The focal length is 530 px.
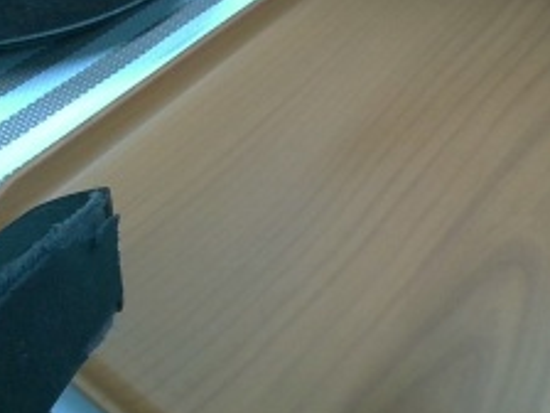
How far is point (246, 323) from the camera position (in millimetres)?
159

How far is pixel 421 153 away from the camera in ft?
0.64

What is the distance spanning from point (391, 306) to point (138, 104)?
115 millimetres

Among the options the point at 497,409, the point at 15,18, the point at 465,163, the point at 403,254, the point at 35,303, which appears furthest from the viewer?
the point at 15,18

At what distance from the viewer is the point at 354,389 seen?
147 mm

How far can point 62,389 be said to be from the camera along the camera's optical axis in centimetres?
7.6

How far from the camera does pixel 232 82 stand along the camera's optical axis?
21.5 cm

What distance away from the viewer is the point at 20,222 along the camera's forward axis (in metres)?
0.08

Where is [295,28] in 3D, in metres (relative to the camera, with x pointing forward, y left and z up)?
(0.236, -0.010, 0.080)

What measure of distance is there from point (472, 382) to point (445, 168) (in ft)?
0.25

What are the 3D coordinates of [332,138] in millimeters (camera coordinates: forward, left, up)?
(198, -22, 26)

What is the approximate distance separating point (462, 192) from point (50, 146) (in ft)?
0.46

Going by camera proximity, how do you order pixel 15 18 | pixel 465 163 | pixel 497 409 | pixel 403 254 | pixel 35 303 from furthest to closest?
pixel 15 18 > pixel 465 163 > pixel 403 254 > pixel 497 409 > pixel 35 303

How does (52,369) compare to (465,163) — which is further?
(465,163)

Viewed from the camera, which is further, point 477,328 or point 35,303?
point 477,328

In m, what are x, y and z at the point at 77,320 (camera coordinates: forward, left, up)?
(0.078, 0.027, -0.016)

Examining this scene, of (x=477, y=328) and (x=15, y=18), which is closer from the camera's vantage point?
(x=477, y=328)

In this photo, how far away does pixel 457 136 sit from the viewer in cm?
20.0

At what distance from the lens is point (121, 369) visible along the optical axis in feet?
0.50

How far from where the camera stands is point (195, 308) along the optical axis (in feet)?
0.53

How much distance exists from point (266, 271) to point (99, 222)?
0.09m

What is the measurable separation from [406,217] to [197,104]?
0.09 metres

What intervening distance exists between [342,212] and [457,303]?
4.7 cm
